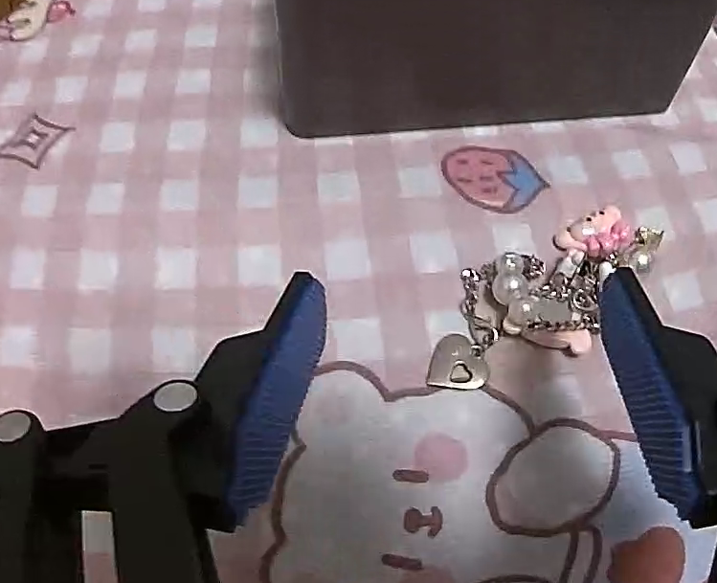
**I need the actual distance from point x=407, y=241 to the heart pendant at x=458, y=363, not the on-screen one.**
About 0.038 m.

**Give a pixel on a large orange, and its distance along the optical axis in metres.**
Large orange not visible.

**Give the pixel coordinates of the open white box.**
Open white box not found.

